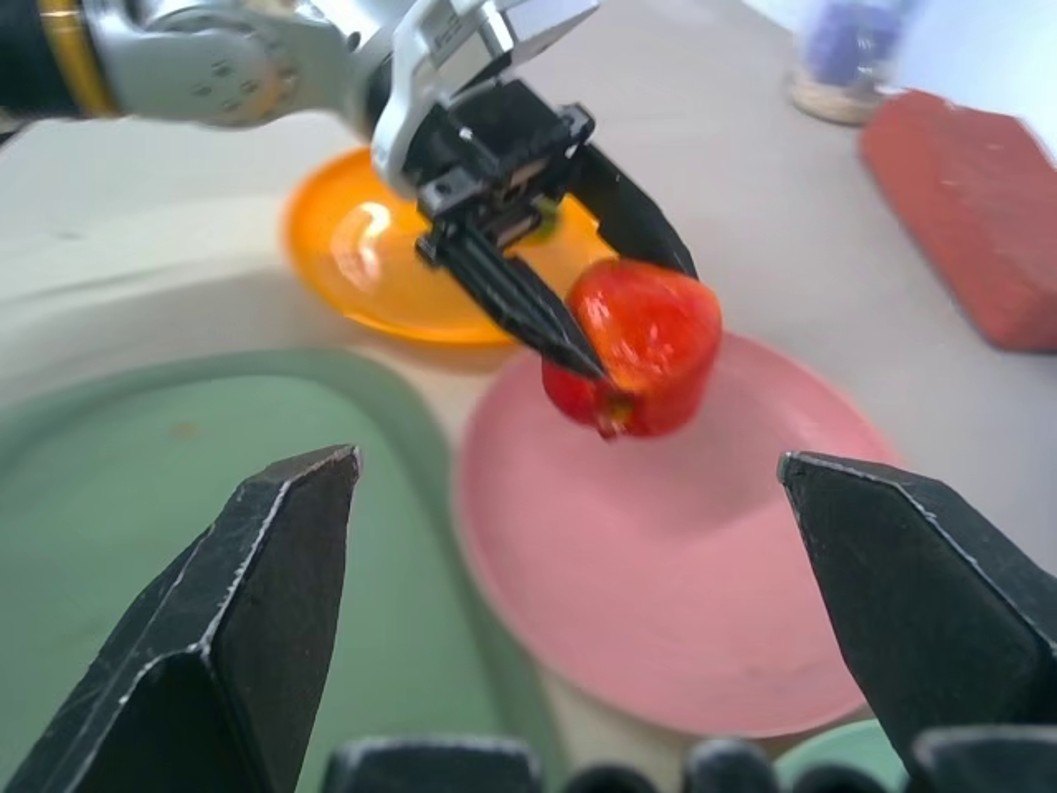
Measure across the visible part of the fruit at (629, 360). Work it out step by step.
True size: about 6.6 cm
Edges: (604, 437), (660, 268)
Size in pixels = sqrt((660 - 604)^2 + (437 - 268)^2) = 178 px
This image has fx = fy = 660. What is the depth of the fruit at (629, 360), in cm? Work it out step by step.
Depth = focal length * true size / size in pixels = 660 * 6.6 / 178 = 24.5 cm
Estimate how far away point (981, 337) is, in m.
0.40
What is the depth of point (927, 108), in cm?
49.4
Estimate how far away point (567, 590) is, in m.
0.25
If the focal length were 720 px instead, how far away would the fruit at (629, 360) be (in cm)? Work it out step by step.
Depth = focal length * true size / size in pixels = 720 * 6.6 / 178 = 26.7 cm
